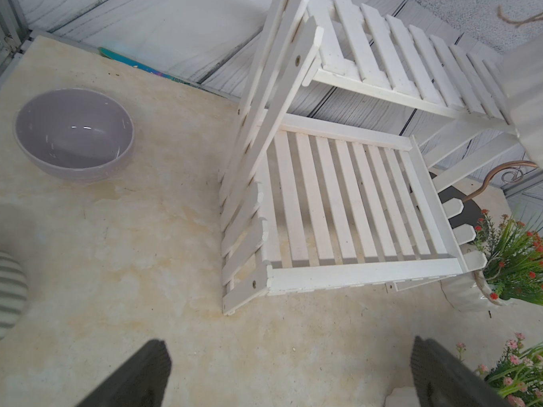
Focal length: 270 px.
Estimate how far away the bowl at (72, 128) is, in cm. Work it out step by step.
Actual size ≈ 11.4 cm
Edges: (64, 179), (82, 88)
Size in pixels = sqrt((82 - 64)^2 + (179 - 88)^2) = 93 px
Depth = focal length * actual size / size in pixels = 270 * 11.4 / 93 = 33.1 cm
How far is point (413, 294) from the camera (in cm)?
48.1
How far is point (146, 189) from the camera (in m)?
0.376
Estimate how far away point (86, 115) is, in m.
0.350
